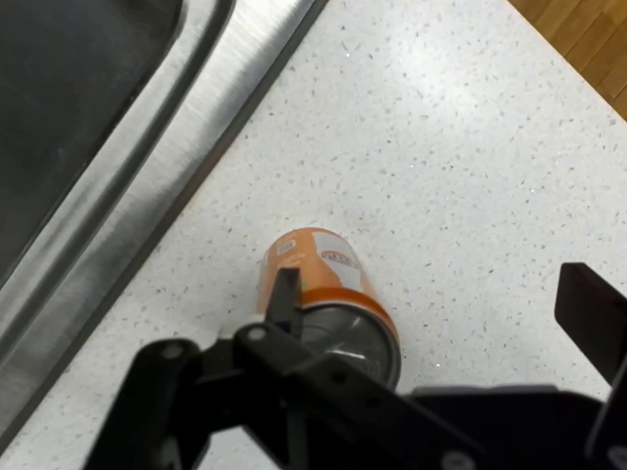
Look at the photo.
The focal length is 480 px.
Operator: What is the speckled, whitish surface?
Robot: A countertop
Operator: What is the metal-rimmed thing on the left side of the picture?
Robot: It looks like part of a stainless steel sink.
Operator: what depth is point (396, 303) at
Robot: 30.3 cm.
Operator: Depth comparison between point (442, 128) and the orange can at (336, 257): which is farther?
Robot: Point (442, 128).
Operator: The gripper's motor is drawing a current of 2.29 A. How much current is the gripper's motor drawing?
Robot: 2.29 A
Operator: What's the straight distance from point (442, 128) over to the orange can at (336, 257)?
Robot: 11.0 cm.
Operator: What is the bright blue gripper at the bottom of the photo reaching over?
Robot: The gripper is black, not blue; it's over a can.
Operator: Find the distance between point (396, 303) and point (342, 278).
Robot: 12.0 cm.
